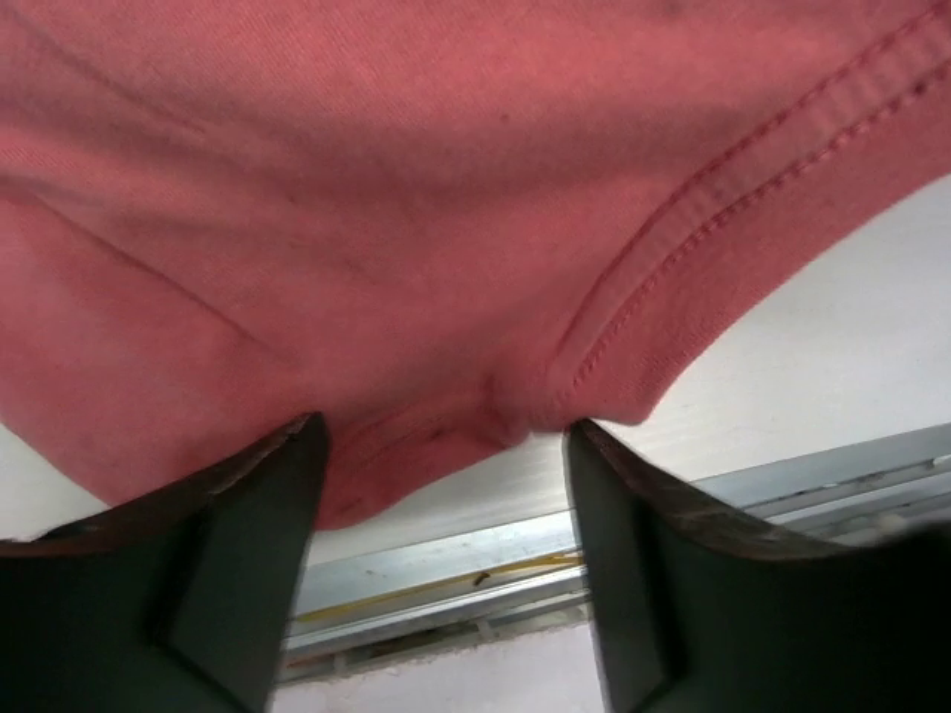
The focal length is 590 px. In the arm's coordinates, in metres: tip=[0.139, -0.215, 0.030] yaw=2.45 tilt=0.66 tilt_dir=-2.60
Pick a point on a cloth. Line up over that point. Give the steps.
Cloth: at (453, 226)
Where the gripper would land: (438, 418)
Offset right in the picture ≈ 0.001 m
Offset up in the picture ≈ 0.050 m
Picture right, in the arm's axes = (cos(yaw), sin(yaw)) = (cos(2.45), sin(2.45)) = (-0.770, 0.638)
Picture up, in the arm's axes = (-sin(yaw), cos(yaw)) = (-0.638, -0.770)
Move = offset right · picture right + offset up · picture up = 0.001 · (-0.770, 0.638) + 0.050 · (-0.638, -0.770) = (-0.033, -0.038) m
Target = tip + move = (0.139, -0.215) + (-0.033, -0.038) = (0.106, -0.253) m
Distance to move = √((-0.033)² + (-0.038)²) = 0.050 m
Lined up to begin with (within 0.02 m)? 0.050 ≥ 0.02, so no
